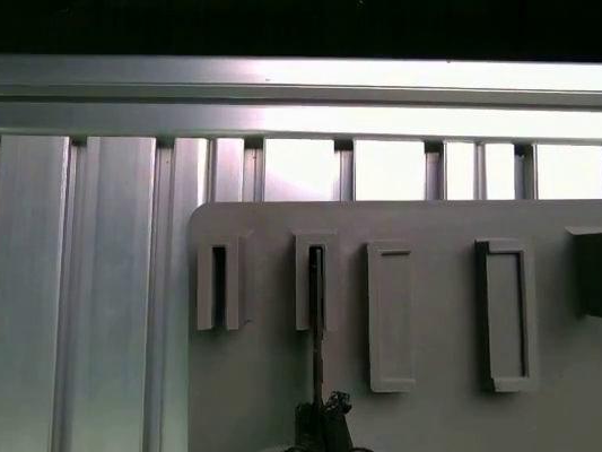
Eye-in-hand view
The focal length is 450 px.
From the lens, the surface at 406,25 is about 0.828 meters away.
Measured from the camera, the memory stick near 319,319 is 0.165 meters away.
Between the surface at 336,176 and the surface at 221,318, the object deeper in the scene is the surface at 336,176.
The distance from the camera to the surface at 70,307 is 0.188 meters.
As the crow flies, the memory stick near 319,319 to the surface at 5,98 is 0.166 meters.
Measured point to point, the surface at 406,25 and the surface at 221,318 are 0.805 meters apart.
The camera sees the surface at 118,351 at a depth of 0.188 meters.
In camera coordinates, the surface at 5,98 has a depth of 0.190 meters.
